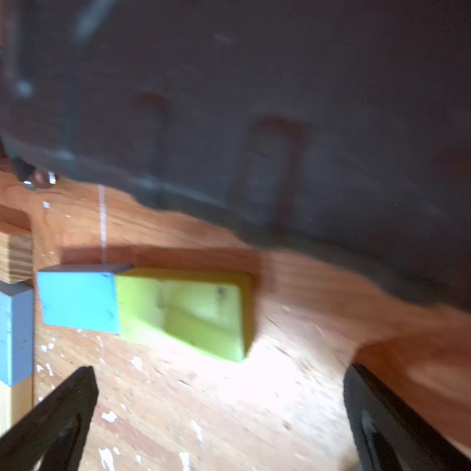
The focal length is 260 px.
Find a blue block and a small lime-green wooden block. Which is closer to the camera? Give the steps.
Blue block: at (8, 300), depth ≈ 16.3 cm
Small lime-green wooden block: at (191, 308), depth ≈ 10.7 cm
Compare the depths: 10.7 < 16.3
Answer: small lime-green wooden block
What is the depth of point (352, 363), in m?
0.094
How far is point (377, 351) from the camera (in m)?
0.094
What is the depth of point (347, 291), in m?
0.096
